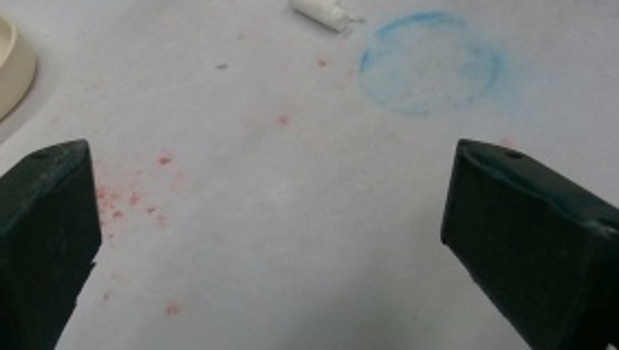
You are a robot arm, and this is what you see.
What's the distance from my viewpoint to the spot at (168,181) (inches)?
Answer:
7 inches.
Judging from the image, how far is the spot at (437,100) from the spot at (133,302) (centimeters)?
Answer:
It comes to 12 centimeters.
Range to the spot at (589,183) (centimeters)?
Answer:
14 centimeters or so.
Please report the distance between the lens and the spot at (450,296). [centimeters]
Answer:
About 13 centimeters.
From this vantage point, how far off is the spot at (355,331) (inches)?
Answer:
Close to 5 inches.
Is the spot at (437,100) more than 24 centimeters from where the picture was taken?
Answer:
No.
